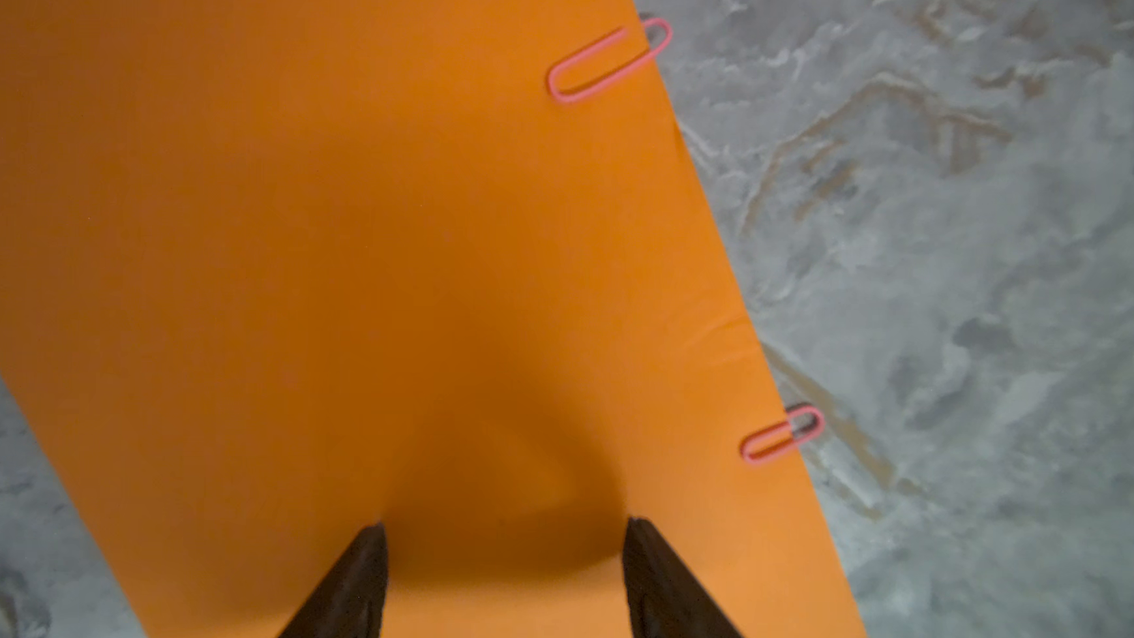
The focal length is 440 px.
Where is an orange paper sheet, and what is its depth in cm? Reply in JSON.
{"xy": [341, 288], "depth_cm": 9.2}
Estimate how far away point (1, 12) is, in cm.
8.5
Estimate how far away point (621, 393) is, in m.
0.097
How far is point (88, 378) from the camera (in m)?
0.089
